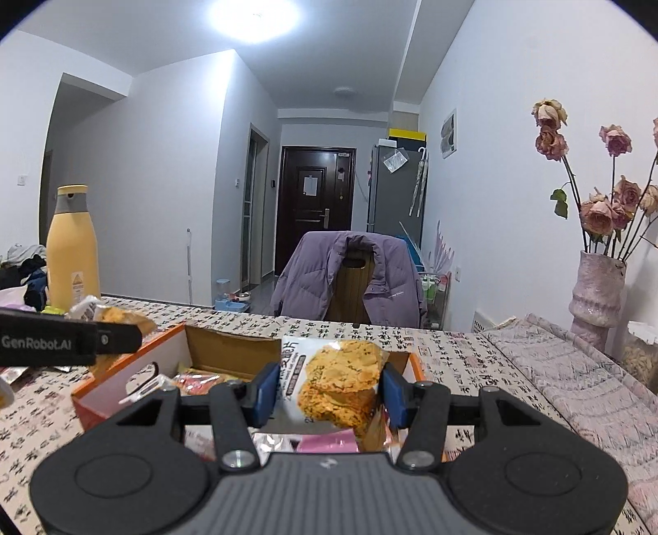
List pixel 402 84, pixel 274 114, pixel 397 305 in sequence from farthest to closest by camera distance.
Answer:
pixel 274 114 → pixel 402 84 → pixel 397 305

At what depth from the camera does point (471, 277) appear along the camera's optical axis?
161.2 cm

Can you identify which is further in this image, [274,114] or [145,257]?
[274,114]

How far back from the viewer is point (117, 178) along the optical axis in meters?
2.502

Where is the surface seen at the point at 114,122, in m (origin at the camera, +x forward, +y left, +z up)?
(2.356, 2.411, 1.947)

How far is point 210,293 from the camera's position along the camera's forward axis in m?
2.764

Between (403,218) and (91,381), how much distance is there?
3.029 m

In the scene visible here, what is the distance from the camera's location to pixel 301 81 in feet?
10.166

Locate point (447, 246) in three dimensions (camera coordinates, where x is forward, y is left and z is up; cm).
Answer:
(209.2, -85.2, 36.8)

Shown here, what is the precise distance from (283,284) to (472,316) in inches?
39.96

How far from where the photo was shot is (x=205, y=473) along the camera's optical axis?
0.048m

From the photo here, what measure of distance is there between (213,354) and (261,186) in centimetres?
395.1

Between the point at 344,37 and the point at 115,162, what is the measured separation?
2.640 metres

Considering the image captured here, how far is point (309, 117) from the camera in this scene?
4084 millimetres

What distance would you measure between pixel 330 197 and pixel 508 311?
3883mm

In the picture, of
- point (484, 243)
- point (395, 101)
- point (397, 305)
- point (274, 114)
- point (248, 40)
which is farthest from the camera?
point (274, 114)

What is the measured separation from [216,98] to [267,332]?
277.5cm

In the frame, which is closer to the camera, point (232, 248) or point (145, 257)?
point (145, 257)

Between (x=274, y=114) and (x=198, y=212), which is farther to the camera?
(x=274, y=114)

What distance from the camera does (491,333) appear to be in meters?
0.651

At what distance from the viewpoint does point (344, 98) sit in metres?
3.568

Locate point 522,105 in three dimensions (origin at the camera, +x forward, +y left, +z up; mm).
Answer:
(914, -816, 816)

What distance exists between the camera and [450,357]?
1.764 ft
